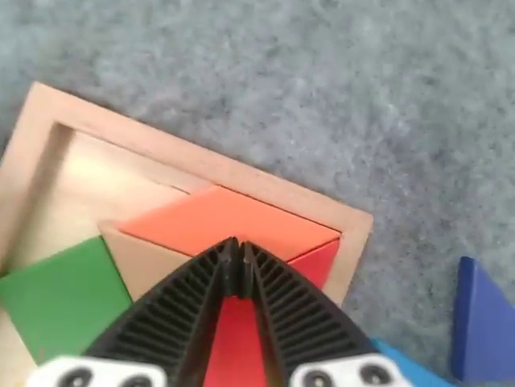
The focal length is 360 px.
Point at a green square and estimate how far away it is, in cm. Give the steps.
Pixel: (64, 293)
Opposite edges: (15, 327), (120, 278)
Apparent size = sqrt((120 - 15)^2 + (327 - 278)^2) = 116 px
True size: about 3.6 cm
Distance from the camera = focal length * true size / apparent size = 360 * 3.6 / 116 = 11.2 cm
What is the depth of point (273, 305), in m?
0.095
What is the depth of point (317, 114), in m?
0.138
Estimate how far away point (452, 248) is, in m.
0.149
